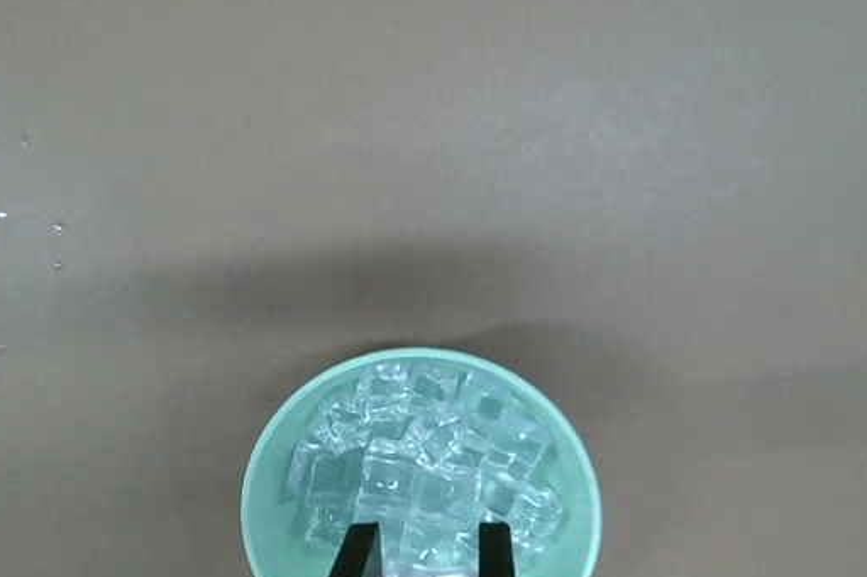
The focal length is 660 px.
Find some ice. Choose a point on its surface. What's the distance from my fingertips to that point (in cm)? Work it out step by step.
Where the fingertips would meet: at (428, 559), depth ≈ 16.4 cm
Ice: at (341, 427), depth ≈ 26.1 cm
Forward = object depth − fingertip depth = 26.1 − 16.4 = 9.7 cm
Right of the fingertips ≈ -4.1 cm
Down from the fingertips ≈ -1.7 cm
Straight-line distance = √(forward² + right² + down²) = √(9.7² + (-4.1)² + (-1.7)²) = 10.7 cm
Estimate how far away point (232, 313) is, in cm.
28.6
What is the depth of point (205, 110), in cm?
27.1
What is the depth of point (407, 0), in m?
0.262
